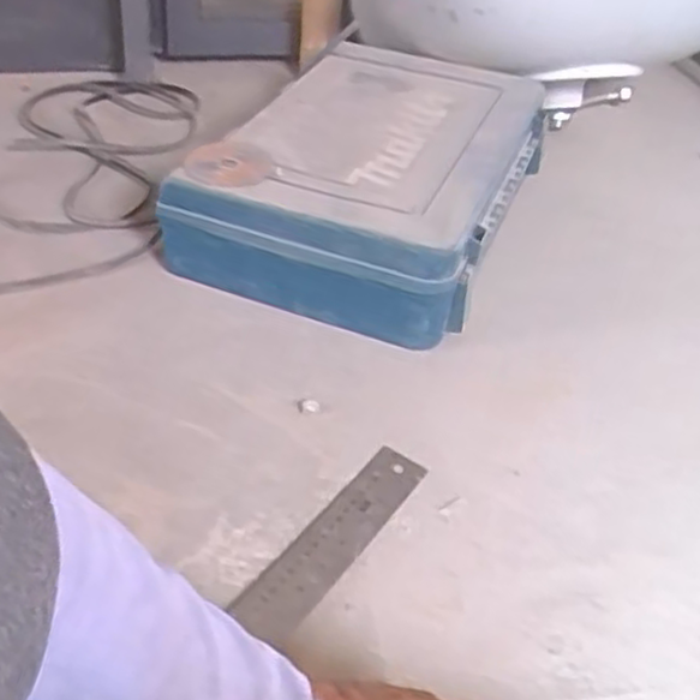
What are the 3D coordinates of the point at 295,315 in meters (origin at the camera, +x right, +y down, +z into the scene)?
(-0.053, -0.034, 0.817)

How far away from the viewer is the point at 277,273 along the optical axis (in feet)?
2.591

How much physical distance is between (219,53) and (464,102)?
0.488 metres

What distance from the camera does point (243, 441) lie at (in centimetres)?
69.8

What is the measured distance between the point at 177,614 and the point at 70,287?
0.532 metres

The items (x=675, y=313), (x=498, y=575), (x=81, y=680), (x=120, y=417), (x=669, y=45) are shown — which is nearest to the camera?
(x=81, y=680)

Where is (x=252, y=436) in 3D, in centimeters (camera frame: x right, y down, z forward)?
(-8.1, 7.1, 70.3)

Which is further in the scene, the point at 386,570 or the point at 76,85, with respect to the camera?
the point at 76,85

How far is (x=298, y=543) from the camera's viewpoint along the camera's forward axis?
625 millimetres

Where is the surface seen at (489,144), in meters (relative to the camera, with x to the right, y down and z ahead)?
(0.145, -0.215, 0.875)

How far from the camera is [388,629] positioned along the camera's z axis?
0.582m

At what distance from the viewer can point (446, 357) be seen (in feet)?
2.602

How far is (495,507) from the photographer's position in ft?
2.178

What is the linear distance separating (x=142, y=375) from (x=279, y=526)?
0.660ft

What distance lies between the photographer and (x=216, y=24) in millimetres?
1238

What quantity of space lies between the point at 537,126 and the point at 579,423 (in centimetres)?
39.9

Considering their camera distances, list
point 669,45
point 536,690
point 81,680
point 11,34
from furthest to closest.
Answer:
point 11,34 → point 669,45 → point 536,690 → point 81,680

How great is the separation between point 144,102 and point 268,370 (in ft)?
1.792

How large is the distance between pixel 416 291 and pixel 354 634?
0.305 meters

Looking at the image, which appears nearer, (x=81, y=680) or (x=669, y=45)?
(x=81, y=680)

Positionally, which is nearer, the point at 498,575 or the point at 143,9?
the point at 498,575

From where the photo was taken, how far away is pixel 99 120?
109.8 cm

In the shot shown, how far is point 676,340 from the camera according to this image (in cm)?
85.4
